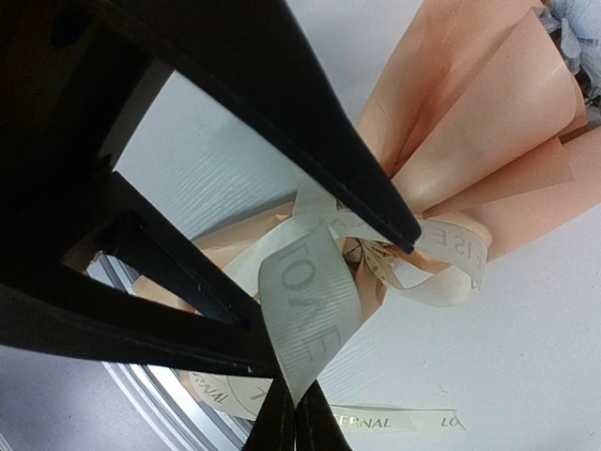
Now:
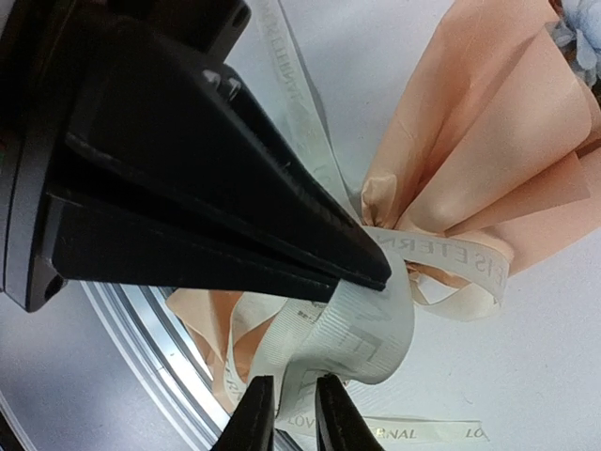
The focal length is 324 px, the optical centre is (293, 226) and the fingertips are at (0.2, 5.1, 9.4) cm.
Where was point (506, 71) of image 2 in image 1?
[490, 53]
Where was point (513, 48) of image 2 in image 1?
[497, 33]
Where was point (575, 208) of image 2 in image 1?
[557, 192]
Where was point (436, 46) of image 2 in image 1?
[418, 25]
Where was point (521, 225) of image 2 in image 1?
[502, 208]
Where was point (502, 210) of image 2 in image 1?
[484, 192]
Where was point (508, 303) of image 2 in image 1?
[485, 291]
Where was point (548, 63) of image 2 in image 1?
[535, 43]
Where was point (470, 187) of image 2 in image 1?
[451, 166]
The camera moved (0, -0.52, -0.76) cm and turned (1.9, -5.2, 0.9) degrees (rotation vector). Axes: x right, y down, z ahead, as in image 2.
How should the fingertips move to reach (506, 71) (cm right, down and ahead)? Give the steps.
Match in image 1: (490, 53)
Lens distortion: too large to triangulate
Depth by eye ≈ 13.8 cm
Right of the camera ≈ 11.8 cm
Down from the camera ≈ -8.5 cm
Offset = (right, down, depth) - fingertips = (11.8, -8.5, 13.8) - (0.2, 5.1, 9.4) = (11.6, -13.6, 4.4) cm
Between the fingers? no
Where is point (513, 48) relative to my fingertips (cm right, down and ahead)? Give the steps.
Match in image 1: (497, 33)
Lens distortion: too large to triangulate
Depth by eye ≈ 13.6 cm
Right of the camera ≈ 12.5 cm
Down from the camera ≈ -10.1 cm
Offset = (right, down, depth) - fingertips = (12.5, -10.1, 13.6) - (0.2, 5.1, 9.4) = (12.3, -15.2, 4.2) cm
Between the fingers? no
